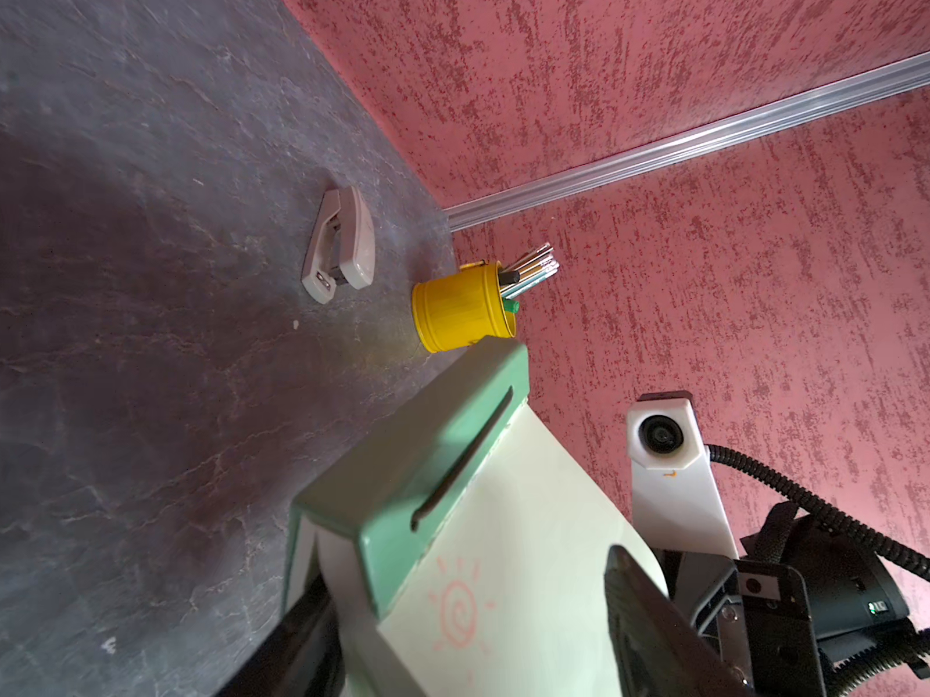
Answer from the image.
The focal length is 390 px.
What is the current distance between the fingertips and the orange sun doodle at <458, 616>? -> 0.4 inches
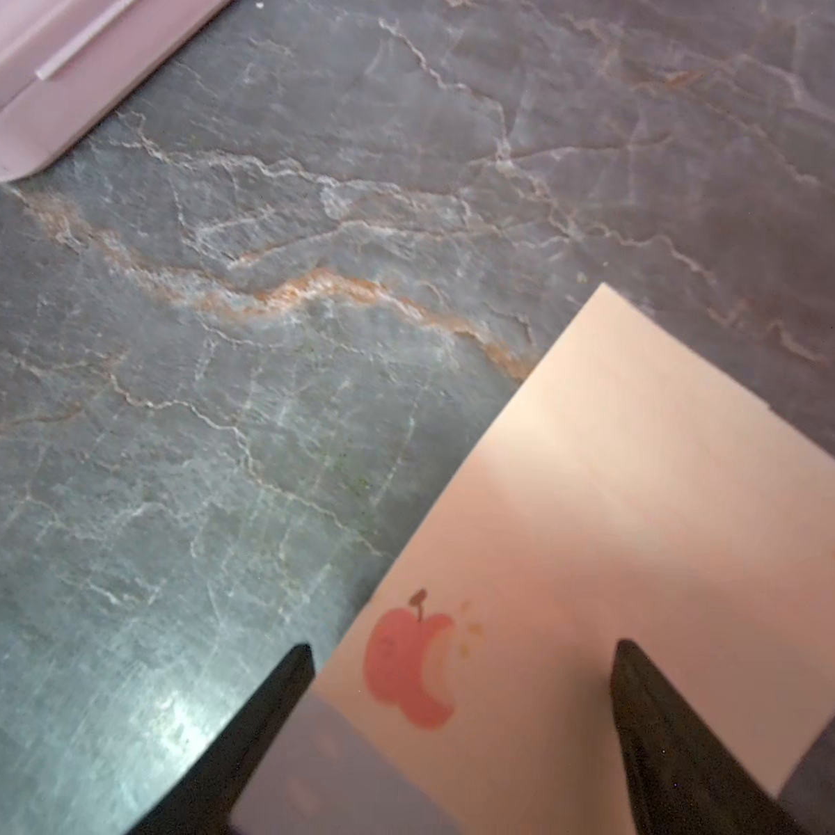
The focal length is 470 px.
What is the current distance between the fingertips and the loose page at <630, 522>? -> 1.9 inches
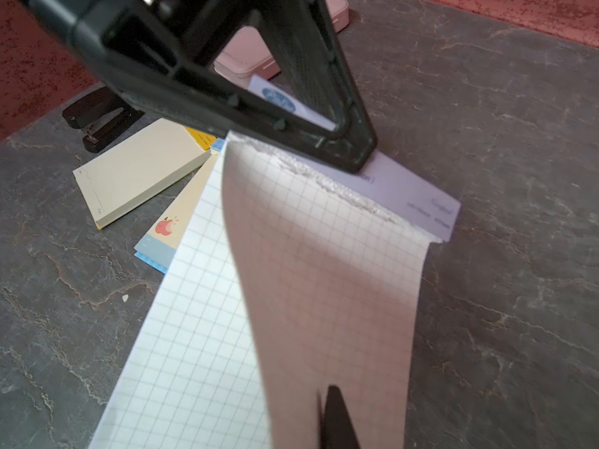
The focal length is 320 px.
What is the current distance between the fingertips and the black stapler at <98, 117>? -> 16.6 inches
